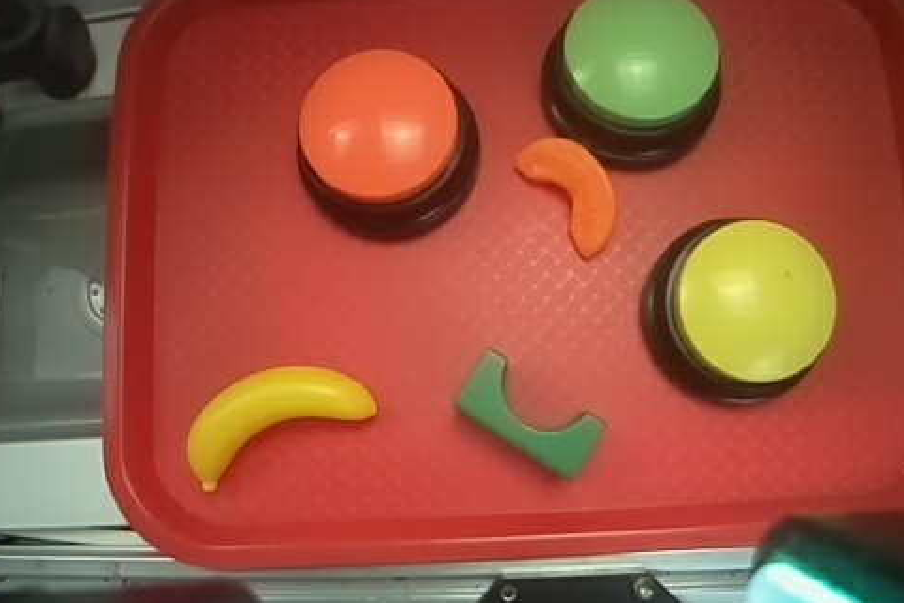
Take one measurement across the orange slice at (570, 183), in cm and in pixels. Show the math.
Physical size ≈ 5.5 cm
Edge pixels: (538, 139), (609, 235)
Size in the image = √((609 - 538)² + (235 - 139)²) = 119 px
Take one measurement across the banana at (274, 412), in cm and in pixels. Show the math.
Physical size ≈ 8.1 cm
Edge pixels: (187, 453), (351, 377)
Size in the image = √((351 - 187)² + (453 - 377)²) = 181 px
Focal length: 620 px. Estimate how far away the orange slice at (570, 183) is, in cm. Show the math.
Distance = focal length × physical size / size in the image = 620 × 5.5 / 119 = 28.7 cm
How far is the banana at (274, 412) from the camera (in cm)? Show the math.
Distance = focal length × physical size / size in the image = 620 × 8.1 / 181 = 27.7 cm
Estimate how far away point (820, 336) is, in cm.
26.3
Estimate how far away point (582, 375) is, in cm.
29.2
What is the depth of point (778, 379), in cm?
26.4
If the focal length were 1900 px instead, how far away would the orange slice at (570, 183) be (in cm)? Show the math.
Distance = focal length × physical size / size in the image = 1900 × 5.5 / 119 = 87.8 cm
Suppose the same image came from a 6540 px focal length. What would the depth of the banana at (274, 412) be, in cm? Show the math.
Distance = focal length × physical size / size in the image = 6540 × 8.1 / 181 = 292.7 cm
